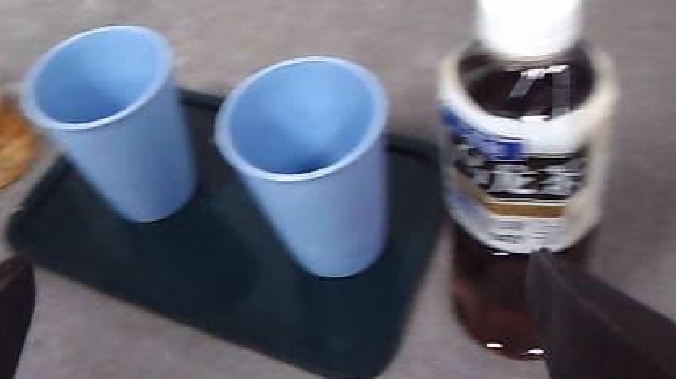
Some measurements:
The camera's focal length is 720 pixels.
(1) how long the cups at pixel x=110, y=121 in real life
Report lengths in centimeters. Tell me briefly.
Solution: At its longest, the cups at pixel x=110, y=121 measures roughly 12.2 cm.
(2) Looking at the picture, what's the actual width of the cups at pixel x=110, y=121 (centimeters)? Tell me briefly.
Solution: A grasp on the cups at pixel x=110, y=121 requires a jaw opening of about 7.4 cm.
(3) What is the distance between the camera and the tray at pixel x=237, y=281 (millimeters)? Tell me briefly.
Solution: The distance between the lens and the tray at pixel x=237, y=281 is 423 mm.
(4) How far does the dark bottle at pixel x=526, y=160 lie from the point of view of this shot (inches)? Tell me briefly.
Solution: From the viewpoint of this photo, the dark bottle at pixel x=526, y=160 is 10.2 in away.
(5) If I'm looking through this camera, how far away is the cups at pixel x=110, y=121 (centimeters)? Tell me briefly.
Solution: The z-distance from the camera to the cups at pixel x=110, y=121 is 38.2 cm.
